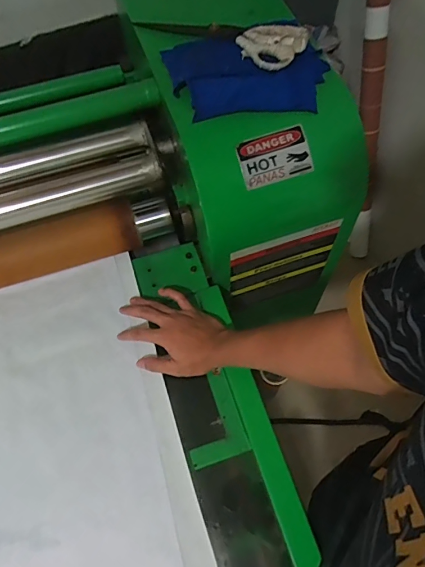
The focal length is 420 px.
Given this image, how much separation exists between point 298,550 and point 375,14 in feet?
3.917

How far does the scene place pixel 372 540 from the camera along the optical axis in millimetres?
327

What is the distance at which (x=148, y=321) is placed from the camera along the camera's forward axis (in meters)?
0.699

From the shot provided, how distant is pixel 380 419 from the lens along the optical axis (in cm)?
51.2

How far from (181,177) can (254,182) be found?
0.151m

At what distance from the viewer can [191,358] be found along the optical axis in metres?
0.657

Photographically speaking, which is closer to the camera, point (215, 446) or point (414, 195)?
point (215, 446)

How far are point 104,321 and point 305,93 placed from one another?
1.590ft

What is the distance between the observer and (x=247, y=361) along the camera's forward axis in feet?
2.000

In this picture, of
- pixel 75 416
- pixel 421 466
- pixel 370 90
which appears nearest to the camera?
pixel 421 466

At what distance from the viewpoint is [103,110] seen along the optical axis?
0.692 metres

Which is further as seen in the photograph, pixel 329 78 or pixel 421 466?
pixel 329 78

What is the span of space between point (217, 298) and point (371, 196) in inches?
38.51

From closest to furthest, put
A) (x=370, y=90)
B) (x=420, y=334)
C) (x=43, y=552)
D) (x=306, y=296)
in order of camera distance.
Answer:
(x=420, y=334) → (x=43, y=552) → (x=306, y=296) → (x=370, y=90)

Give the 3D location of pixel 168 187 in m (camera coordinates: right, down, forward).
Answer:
(-0.075, -0.165, 0.729)

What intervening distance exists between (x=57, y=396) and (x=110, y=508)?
0.618 ft

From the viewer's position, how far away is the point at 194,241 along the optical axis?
795mm

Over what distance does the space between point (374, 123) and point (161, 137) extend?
0.825 meters

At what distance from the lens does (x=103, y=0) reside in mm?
1151

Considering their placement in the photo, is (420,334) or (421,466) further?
(420,334)

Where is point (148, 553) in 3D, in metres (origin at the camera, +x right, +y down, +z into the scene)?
(-0.087, 0.369, 0.578)

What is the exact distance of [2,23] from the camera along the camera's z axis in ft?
4.008

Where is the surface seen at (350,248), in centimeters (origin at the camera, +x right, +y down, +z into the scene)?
(54.8, -13.7, 167.8)
